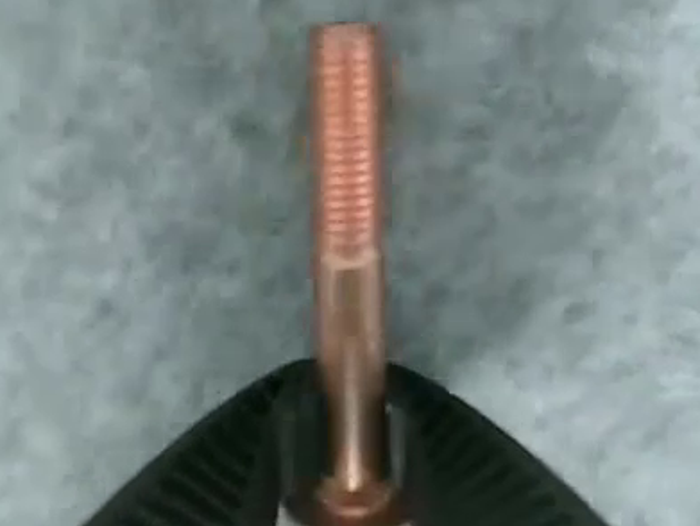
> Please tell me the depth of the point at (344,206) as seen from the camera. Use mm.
Somewhere near 99 mm.
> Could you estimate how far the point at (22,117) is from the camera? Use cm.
Roughly 10.9 cm.
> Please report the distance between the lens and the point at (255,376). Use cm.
Approximately 12.4 cm.
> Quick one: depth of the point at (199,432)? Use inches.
Close to 4.2 in.
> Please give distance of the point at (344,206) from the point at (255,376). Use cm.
It comes to 3.8 cm.
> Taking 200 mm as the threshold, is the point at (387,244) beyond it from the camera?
no
